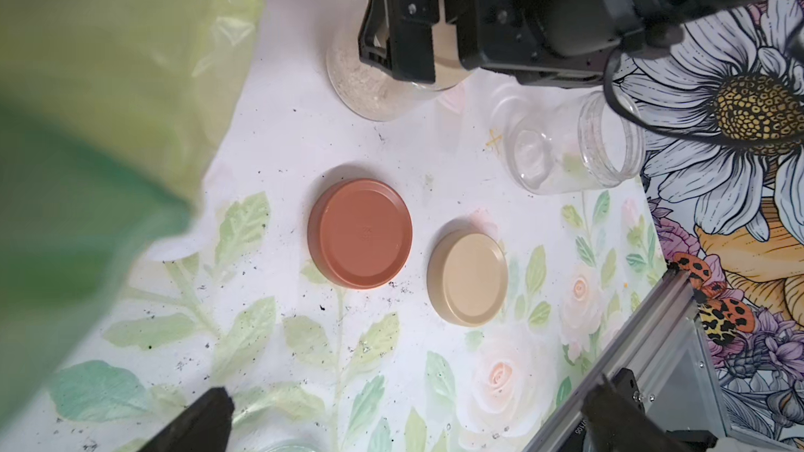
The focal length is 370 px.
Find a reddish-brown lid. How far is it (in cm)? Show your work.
Location: (358, 218)
Opposite edges: (308, 234), (412, 234)
Size in pixels = 412 - 308 = 104 px
True size ~ 8.3 cm
Distance = focal length * true size / size in pixels = 370 * 8.3 / 104 = 29.5 cm
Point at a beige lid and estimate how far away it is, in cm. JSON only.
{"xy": [467, 279], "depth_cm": 33.1}
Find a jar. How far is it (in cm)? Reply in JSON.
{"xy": [572, 148], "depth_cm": 32.8}
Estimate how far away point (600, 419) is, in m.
0.090
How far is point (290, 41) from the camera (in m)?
0.282
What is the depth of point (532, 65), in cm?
15.6
